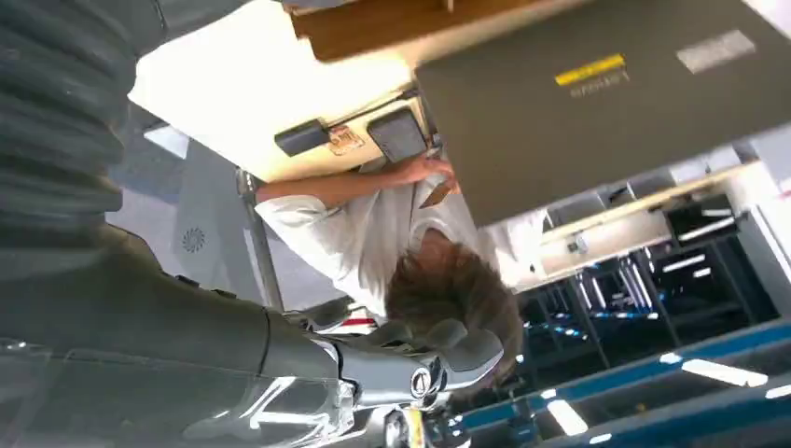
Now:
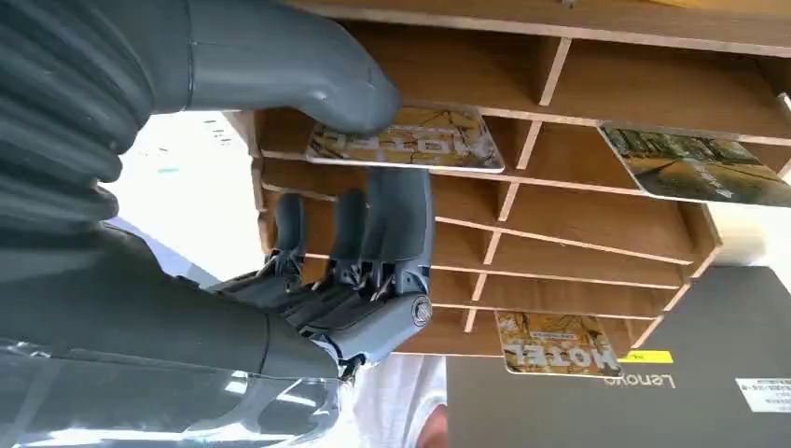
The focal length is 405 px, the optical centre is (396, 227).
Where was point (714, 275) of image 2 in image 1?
out of view
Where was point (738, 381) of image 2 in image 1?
[678, 54]
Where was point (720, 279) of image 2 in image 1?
out of view
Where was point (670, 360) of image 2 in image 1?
[621, 62]
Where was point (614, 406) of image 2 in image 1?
[584, 109]
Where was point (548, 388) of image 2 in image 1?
[528, 117]
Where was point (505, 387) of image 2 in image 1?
[493, 129]
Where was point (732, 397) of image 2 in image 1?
[675, 68]
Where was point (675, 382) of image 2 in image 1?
[629, 75]
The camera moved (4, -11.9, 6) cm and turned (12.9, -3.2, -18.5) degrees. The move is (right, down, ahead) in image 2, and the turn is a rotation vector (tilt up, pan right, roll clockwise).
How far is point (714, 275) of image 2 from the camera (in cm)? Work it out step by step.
Match in image 1: out of view, so can't triangulate
Estimated depth ≈ 44.0 cm
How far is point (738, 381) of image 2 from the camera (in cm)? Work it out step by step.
Match in image 1: (678, 54)
Lens distortion: small
Without the rotation = (678, 54) rotated by (-12.9, 3.2, 18.5) degrees = (726, 247)
Disparity in y = 247 − 381 = -134 px
Pixels from centre = 247 − 227 = 20 px
Depth = (focal length × move down − pixels from centre × move ahead) ÷ disparity = (405 × (-11.9) − 20 × 6) ÷ (-134) = (-4819.5 − 120) ÷ (-134) = -4939.5 ÷ (-134) = 36.9 cm
